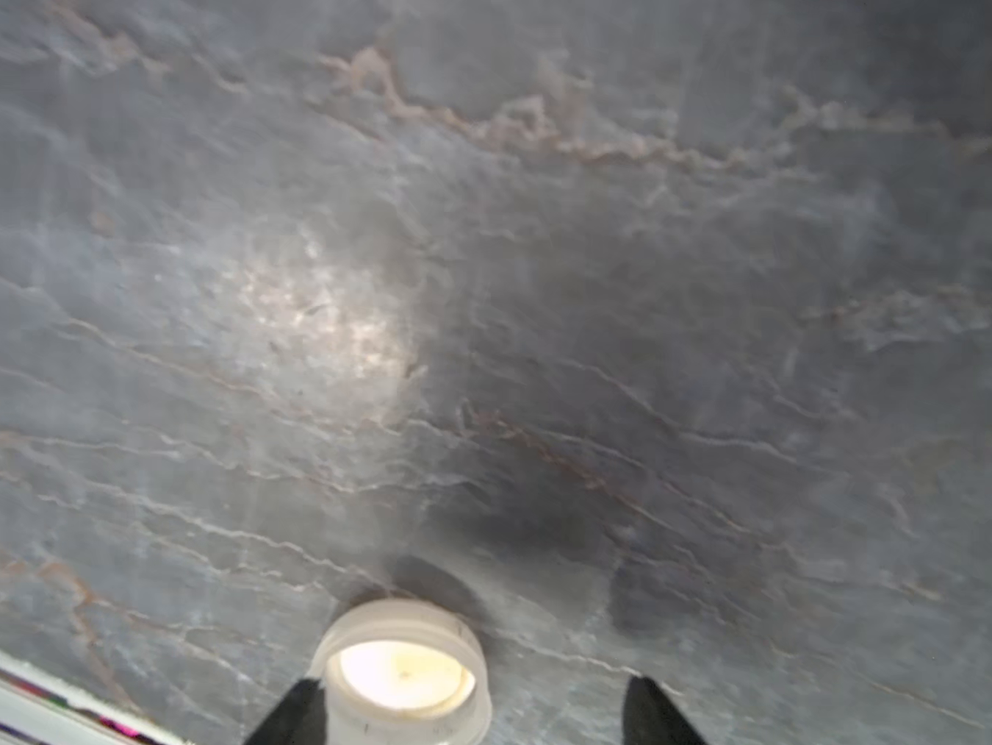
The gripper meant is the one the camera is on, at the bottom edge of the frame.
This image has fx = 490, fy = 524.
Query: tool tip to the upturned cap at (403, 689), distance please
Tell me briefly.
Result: 1.3 inches.
